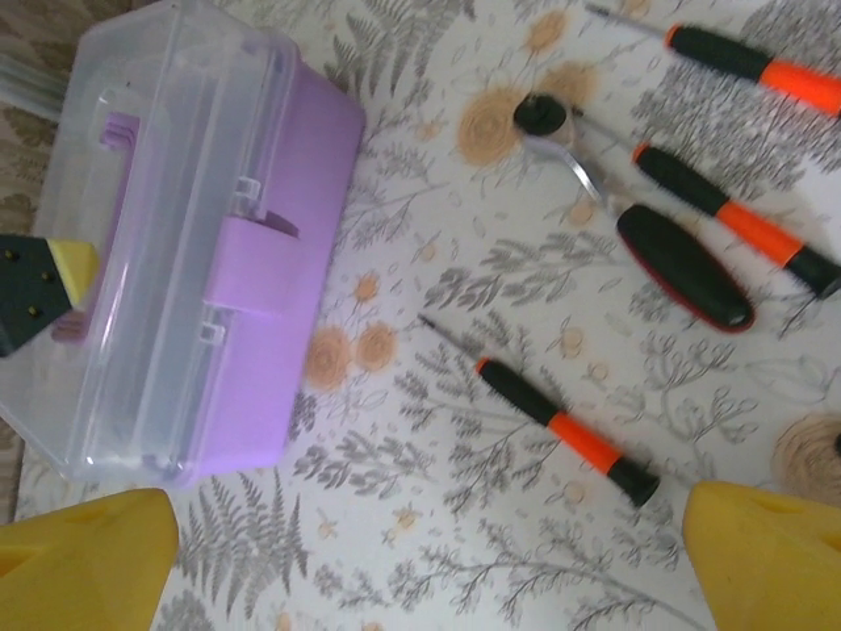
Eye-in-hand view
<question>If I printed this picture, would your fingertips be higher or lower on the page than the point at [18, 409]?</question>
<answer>Lower.</answer>
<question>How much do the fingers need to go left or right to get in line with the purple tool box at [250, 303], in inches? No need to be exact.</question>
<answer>Left by 4 in.</answer>
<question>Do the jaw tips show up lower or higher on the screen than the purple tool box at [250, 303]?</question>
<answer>Lower.</answer>
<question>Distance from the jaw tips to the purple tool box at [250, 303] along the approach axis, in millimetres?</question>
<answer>190 mm.</answer>
